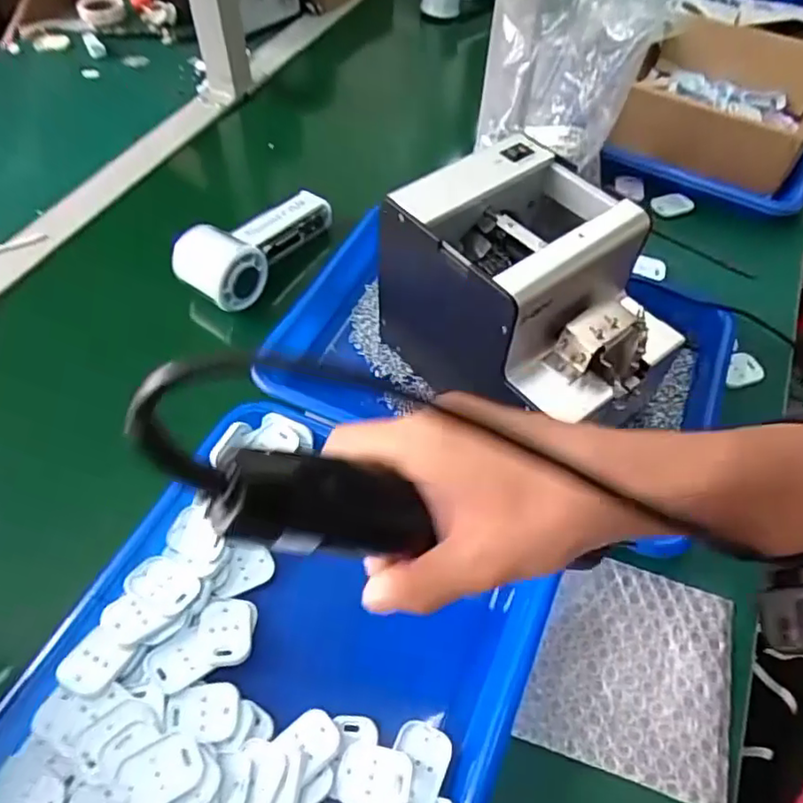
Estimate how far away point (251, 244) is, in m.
0.52
